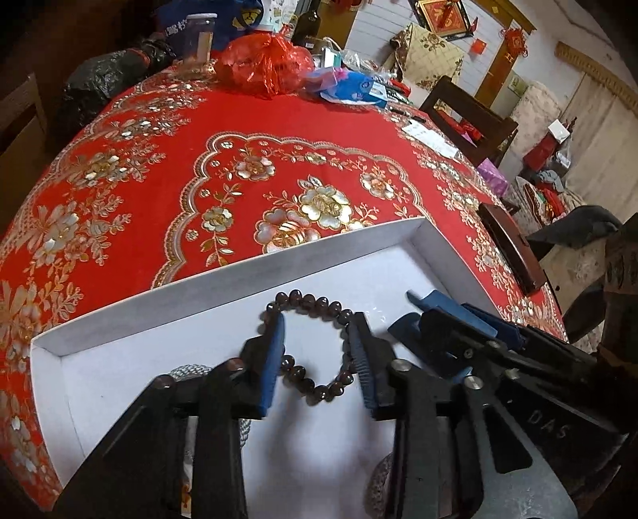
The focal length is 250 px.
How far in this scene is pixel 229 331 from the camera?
14.5 centimetres

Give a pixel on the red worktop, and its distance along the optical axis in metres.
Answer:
(199, 160), 0.238 metres

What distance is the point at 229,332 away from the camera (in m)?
0.14

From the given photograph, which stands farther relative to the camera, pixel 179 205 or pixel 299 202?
pixel 299 202

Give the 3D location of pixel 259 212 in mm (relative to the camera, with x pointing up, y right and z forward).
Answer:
(44, -50, 214)

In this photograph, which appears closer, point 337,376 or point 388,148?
point 337,376

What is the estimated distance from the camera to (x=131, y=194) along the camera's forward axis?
0.618 ft

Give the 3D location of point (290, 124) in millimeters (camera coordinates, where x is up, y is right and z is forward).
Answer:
(210, -38, 336)

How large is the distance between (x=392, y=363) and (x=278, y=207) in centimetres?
18.0

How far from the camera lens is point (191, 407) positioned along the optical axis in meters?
0.06

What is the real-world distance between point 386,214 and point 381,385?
0.709 ft

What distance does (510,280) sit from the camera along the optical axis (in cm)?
26.3

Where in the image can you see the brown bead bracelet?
(315,343)

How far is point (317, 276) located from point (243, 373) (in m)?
0.12

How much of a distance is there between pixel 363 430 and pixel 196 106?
1.560 feet

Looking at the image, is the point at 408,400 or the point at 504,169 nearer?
the point at 408,400

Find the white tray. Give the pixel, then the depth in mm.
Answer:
[239,280], 148 mm

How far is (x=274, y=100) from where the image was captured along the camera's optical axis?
1.275 ft

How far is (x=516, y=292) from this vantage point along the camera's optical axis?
25.2 cm

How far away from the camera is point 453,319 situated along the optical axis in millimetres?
117
